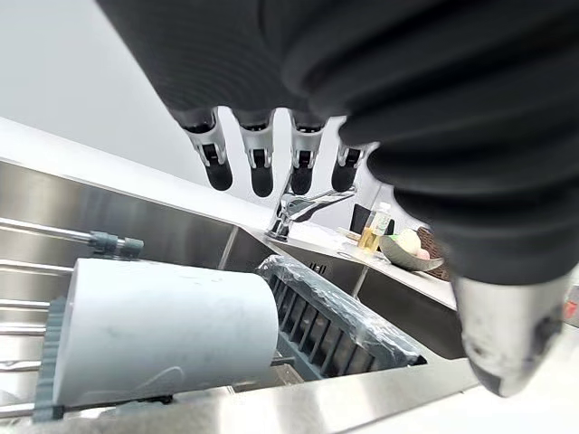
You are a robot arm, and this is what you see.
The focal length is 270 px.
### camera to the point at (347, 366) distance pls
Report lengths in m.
The camera is separated from the point at (347, 366) by 0.169 m.

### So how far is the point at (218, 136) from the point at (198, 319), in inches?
The point at (218, 136) and the point at (198, 319) sit about 4.0 in from each other.

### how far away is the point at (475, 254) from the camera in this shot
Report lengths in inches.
Measured from the camera, the point at (475, 254) is 2.4 in away.

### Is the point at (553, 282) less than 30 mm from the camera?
no

